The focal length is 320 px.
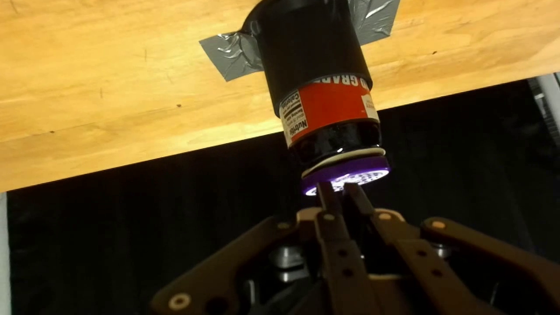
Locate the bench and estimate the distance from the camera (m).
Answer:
(109, 88), 0.290 m

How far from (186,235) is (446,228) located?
2.356 feet

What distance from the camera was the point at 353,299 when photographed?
0.076 metres

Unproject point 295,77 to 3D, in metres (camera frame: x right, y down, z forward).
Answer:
(0.010, -0.057, 0.222)

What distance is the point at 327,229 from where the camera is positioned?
11.7 centimetres

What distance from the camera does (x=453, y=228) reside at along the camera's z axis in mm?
117

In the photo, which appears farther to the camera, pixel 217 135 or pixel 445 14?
pixel 217 135

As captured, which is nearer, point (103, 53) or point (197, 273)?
point (197, 273)

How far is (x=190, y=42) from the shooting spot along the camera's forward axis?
256 mm

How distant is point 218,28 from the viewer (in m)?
0.249

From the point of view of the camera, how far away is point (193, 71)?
29.7cm

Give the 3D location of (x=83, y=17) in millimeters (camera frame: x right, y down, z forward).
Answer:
(-128, -92, 208)

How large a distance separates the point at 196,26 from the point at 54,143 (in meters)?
0.246

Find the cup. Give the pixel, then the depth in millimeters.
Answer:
(355, 135), 214 millimeters

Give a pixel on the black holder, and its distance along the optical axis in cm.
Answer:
[313, 52], 22.2 cm

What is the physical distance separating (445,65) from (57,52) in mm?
415

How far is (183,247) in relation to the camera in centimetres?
75.1

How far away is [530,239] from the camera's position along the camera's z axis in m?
0.746

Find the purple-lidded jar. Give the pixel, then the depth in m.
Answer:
(335, 114), 0.212 m

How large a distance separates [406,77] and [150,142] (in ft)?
1.141

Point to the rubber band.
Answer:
[343, 156]

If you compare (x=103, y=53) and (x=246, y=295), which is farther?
(x=103, y=53)
